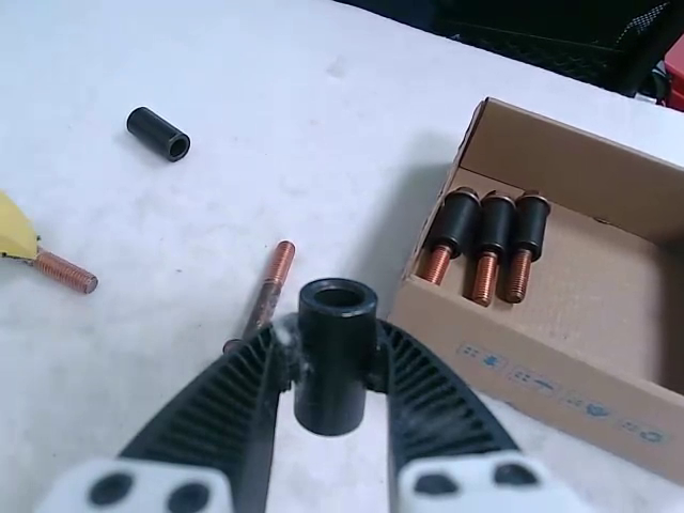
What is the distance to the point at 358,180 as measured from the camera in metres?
0.28

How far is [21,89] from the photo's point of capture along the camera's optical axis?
0.29 m

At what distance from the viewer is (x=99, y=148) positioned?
0.882ft

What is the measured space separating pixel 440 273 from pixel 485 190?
7.2cm

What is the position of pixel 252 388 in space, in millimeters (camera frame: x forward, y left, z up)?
(103, 21, -28)

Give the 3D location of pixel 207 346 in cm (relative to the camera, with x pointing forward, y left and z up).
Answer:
(20.6, 6.2, -3.8)

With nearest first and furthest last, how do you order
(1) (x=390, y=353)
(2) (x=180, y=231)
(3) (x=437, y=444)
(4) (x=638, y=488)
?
(3) (x=437, y=444) < (1) (x=390, y=353) < (4) (x=638, y=488) < (2) (x=180, y=231)

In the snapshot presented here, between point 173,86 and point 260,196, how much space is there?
4.31 inches

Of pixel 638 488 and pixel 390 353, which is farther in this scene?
pixel 638 488

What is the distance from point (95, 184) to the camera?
253 millimetres

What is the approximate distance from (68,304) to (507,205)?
213 millimetres

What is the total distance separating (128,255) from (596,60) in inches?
21.32

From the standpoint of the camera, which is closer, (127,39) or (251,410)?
(251,410)

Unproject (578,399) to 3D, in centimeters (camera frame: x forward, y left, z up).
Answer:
(18.2, -8.5, -5.3)

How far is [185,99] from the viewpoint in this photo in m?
0.30

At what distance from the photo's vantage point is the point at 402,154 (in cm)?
29.2

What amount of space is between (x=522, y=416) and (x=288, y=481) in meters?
0.10

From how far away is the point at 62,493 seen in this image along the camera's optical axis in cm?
7.2

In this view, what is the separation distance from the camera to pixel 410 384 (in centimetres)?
10.4

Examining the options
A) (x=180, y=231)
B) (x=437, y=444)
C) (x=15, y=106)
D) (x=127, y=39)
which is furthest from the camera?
(x=127, y=39)

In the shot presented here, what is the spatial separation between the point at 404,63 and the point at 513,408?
253 millimetres

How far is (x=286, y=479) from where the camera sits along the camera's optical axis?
18.0cm

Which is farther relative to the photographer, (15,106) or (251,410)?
(15,106)
